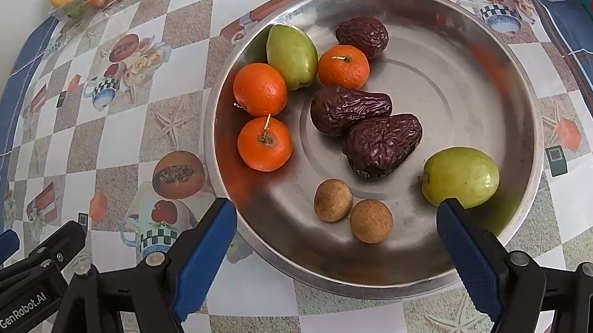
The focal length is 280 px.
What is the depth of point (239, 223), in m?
0.145
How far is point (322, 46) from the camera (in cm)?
22.8
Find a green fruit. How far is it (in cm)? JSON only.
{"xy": [461, 173], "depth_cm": 14.3}
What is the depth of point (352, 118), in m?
0.174
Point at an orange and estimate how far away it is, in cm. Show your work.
Position in the image: (258, 86)
Edges: (259, 63), (259, 116)
Size in pixels = 116 - 63 = 53 px
Physical size ≈ 3.6 cm
Distance = focal length × physical size / size in pixels = 280 × 3.6 / 53 = 19.0 cm
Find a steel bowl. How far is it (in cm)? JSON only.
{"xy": [443, 68], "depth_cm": 21.2}
